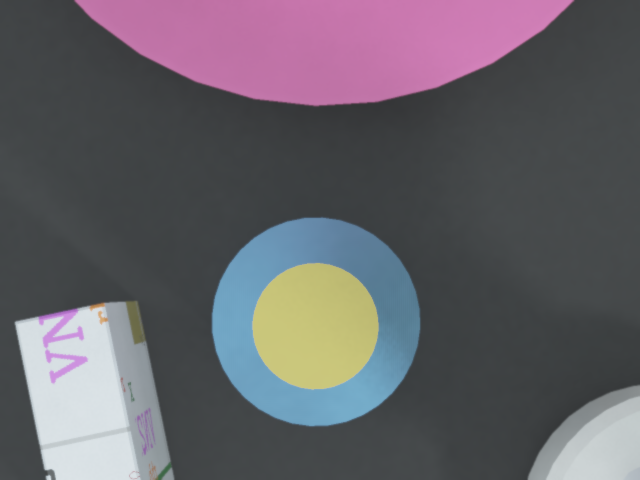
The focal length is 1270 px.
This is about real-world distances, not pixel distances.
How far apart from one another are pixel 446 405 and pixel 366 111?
0.107 m

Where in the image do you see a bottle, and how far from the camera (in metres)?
[316, 321], 0.301 metres

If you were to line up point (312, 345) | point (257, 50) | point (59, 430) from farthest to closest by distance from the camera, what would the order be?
point (257, 50), point (59, 430), point (312, 345)

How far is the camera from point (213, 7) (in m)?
0.438

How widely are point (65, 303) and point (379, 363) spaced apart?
15.8 centimetres

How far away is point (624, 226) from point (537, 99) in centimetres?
5.4

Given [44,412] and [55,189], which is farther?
[55,189]

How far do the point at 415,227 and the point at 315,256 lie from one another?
5.01 inches

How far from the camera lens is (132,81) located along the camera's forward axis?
449 millimetres

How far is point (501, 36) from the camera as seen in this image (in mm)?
427

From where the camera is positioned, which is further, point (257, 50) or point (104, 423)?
point (257, 50)

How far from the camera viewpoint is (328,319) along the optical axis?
30.1 cm

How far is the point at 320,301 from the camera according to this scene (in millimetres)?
301

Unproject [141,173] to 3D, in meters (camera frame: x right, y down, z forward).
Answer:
(-0.063, -0.024, 0.448)

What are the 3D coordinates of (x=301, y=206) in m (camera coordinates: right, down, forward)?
(-0.007, -0.012, 0.448)

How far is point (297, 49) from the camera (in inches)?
17.06

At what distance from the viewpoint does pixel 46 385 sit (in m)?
0.376

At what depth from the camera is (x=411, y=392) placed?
44.5 centimetres
